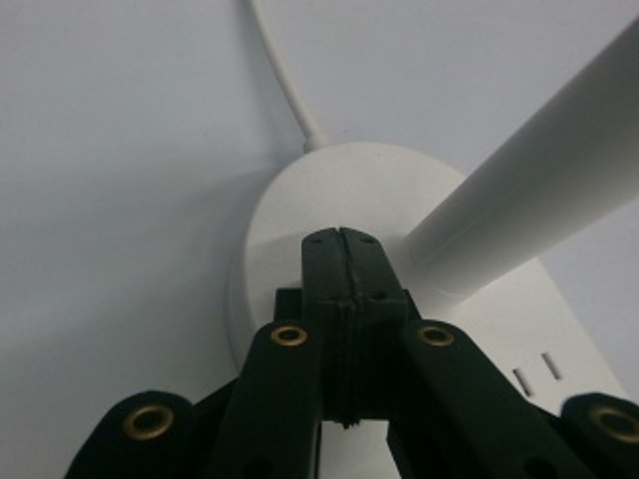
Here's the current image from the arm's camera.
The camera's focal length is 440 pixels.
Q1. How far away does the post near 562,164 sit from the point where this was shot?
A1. The camera is 75 millimetres from the post near 562,164.

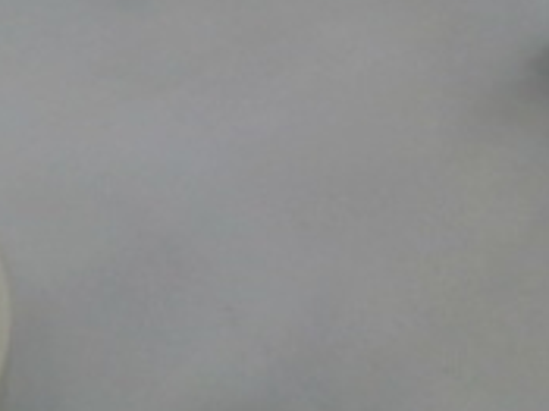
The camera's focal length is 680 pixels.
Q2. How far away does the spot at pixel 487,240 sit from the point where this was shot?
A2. The camera is 292 millimetres from the spot at pixel 487,240.

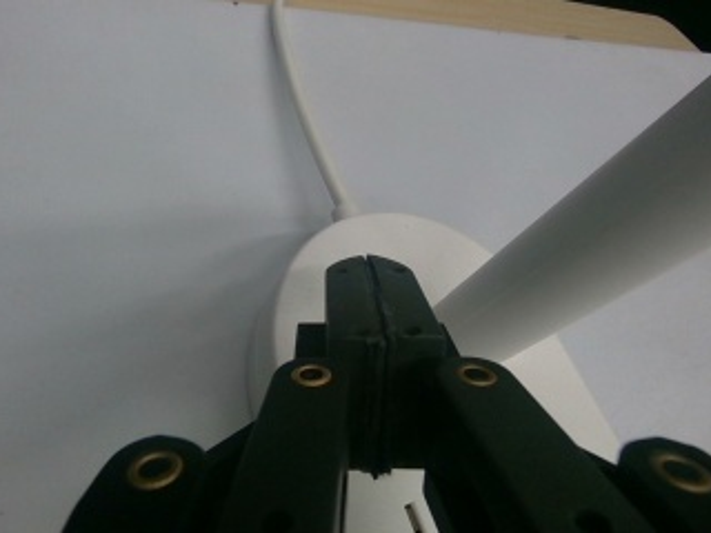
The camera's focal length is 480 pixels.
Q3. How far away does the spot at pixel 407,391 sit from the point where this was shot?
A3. The camera is 79 millimetres from the spot at pixel 407,391.

